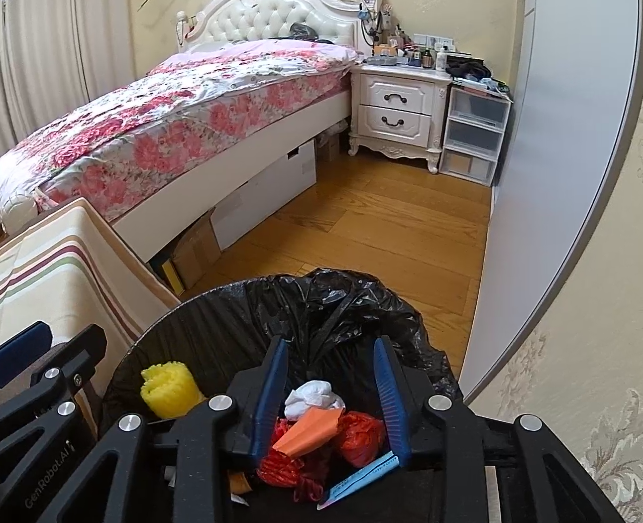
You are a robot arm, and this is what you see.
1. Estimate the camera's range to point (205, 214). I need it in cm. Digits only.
98.7
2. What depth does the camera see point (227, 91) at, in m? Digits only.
0.834
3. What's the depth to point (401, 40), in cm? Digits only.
144.4
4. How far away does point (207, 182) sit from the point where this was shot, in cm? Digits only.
91.0
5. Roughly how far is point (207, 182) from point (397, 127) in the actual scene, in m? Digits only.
1.070
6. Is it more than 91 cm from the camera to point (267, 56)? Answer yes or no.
yes
